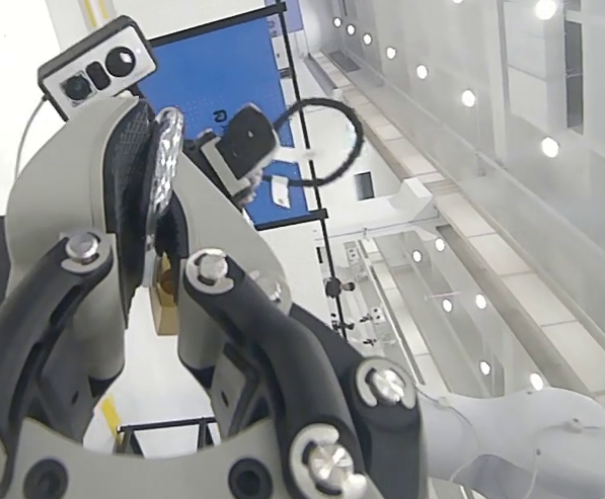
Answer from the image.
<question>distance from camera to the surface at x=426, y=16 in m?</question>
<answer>The depth is 9.79 m.</answer>
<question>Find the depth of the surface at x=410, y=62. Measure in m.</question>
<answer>10.58 m from the camera.</answer>
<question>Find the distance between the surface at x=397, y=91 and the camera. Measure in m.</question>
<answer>10.93 m from the camera.</answer>
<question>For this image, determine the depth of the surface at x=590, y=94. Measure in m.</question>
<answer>That's 8.14 m.</answer>
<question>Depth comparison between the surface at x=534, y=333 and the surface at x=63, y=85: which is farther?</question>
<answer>The surface at x=534, y=333.</answer>
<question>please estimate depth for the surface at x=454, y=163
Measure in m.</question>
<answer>10.32 m, roughly.</answer>
